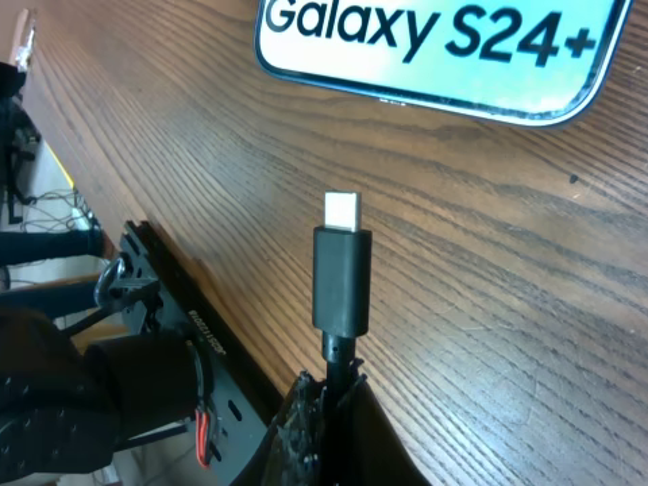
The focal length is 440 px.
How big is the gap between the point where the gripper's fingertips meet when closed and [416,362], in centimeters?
13.9

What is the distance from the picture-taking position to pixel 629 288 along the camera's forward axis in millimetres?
160

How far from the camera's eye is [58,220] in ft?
10.252

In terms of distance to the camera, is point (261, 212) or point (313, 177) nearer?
point (313, 177)

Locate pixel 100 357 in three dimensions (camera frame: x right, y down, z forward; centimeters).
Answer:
(-13.1, 6.7, 26.2)

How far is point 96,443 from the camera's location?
23.3 centimetres

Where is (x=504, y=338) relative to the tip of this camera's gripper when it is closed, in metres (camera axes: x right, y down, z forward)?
(0.077, 0.008, 0.098)

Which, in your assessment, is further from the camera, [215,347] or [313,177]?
[215,347]

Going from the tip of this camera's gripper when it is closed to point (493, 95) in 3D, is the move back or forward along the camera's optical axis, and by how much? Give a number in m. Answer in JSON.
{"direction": "back", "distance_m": 0.019}

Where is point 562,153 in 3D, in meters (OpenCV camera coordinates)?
(0.098, -0.037, 0.175)

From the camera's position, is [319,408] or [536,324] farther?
[536,324]

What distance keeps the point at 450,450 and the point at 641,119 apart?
168mm

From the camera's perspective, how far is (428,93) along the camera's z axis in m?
0.082

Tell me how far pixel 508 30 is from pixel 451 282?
150mm

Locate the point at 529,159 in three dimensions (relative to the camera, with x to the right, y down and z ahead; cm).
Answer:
(8.9, -3.6, 18.3)

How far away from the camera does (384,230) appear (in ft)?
0.771

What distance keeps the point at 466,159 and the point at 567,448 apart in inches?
5.20

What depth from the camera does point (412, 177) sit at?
22.2cm

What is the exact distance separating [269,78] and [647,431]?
276mm

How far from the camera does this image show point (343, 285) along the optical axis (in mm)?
87

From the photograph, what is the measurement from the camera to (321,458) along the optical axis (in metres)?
0.062

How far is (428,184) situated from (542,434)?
0.406 ft

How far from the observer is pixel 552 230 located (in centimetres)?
17.8

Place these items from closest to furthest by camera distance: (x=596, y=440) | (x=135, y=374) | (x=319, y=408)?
(x=319, y=408) → (x=596, y=440) → (x=135, y=374)

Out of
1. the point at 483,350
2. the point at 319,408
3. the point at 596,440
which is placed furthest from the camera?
the point at 483,350

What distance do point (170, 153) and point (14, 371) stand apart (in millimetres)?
227

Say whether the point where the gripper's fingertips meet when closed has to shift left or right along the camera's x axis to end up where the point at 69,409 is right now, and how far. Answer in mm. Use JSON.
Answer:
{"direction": "left", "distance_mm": 127}
